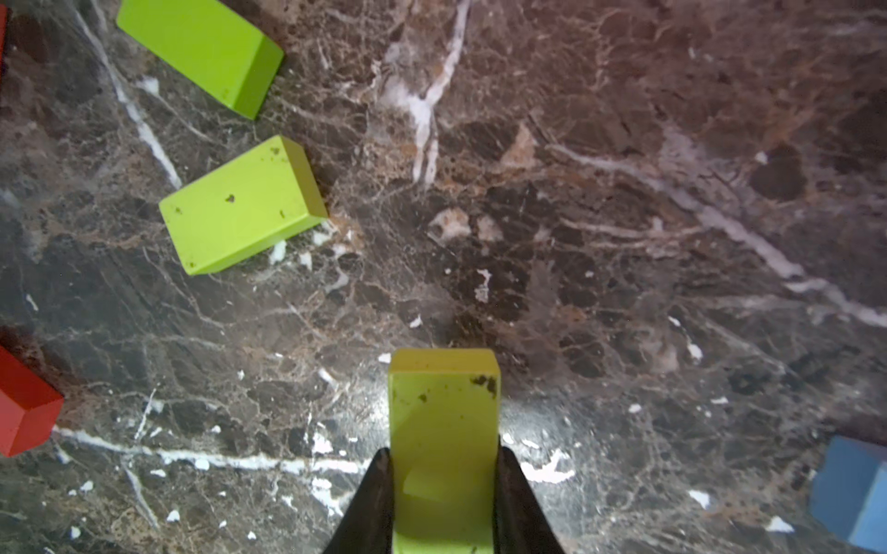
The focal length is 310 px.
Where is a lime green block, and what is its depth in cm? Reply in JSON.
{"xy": [257, 201], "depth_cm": 11.9}
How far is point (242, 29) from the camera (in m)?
0.11
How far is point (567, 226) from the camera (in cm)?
11.6
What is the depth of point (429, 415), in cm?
8.3
